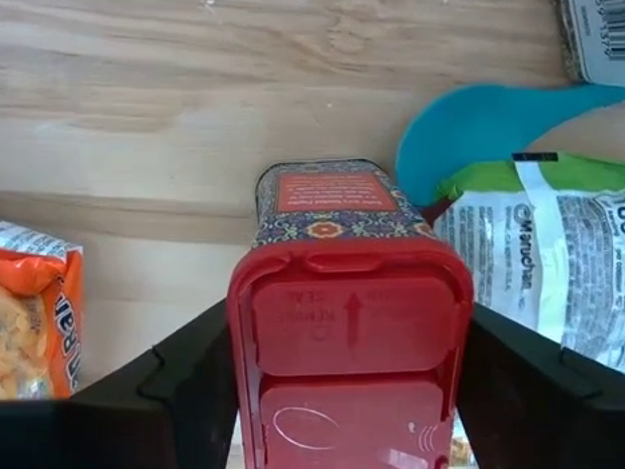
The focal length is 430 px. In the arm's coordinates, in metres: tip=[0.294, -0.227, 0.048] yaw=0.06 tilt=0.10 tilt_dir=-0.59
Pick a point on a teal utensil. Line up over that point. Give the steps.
Teal utensil: pixel (481, 124)
Spot straight below the gripper: (347, 313)
Offset right in the image ≈ 0.051 m
Offset up in the image ≈ 0.038 m
Image right, in the arm's axes = (cos(yaw), sin(yaw)) = (cos(0.06), sin(0.06)) = (0.998, 0.060)
Image up, in the arm's axes = (-sin(yaw), cos(yaw)) = (-0.060, 0.998)
Move = offset right · image right + offset up · image up = 0.051 · (0.998, 0.060) + 0.038 · (-0.060, 0.998) = (0.049, 0.041) m
Goal = tip + move = (0.294, -0.227) + (0.049, 0.041) = (0.343, -0.186) m
Length of the move = √(0.049² + 0.041²) = 0.064 m
Lined up already (within 0.02 m)? 0.064 ≥ 0.02, so no
